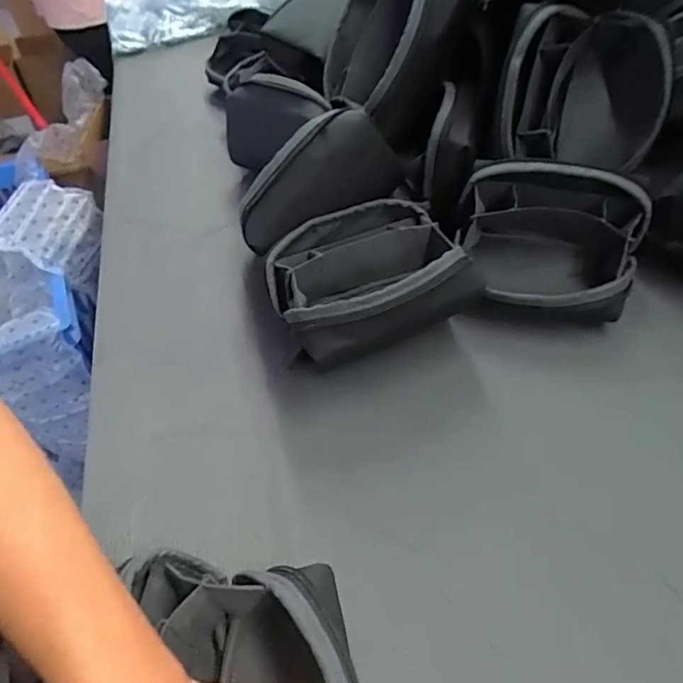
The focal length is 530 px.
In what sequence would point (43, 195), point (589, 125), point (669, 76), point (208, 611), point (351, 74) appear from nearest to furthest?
point (208, 611)
point (669, 76)
point (589, 125)
point (351, 74)
point (43, 195)

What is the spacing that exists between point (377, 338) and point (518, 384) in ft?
0.546

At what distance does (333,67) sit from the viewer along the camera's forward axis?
25.47 inches

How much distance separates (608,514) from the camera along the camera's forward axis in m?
0.497

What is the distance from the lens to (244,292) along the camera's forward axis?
56.7 centimetres

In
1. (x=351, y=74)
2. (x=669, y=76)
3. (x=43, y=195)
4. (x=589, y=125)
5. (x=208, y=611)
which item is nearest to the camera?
(x=208, y=611)

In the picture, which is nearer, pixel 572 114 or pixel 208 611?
pixel 208 611

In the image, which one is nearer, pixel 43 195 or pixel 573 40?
pixel 573 40

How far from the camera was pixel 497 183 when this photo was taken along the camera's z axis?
0.500 metres

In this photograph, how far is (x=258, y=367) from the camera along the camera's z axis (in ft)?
1.690

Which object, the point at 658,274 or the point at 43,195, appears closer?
the point at 658,274

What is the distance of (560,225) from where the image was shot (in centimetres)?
50.7

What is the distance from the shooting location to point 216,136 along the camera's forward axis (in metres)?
0.888

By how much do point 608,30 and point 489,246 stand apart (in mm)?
214

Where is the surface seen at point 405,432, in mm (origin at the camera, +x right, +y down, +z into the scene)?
(65, 92, 531)

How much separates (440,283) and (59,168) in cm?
187.1

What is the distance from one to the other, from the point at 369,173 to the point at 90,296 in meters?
0.994

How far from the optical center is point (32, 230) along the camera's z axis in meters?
1.208

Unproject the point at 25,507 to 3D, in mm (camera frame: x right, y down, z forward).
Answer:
(-141, 74, 236)

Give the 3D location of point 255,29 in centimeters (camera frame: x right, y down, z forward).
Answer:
(-15.6, -56.5, 95.3)

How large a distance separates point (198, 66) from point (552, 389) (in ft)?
3.077

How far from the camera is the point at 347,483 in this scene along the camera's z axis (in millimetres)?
530

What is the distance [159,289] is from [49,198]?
2.744 feet
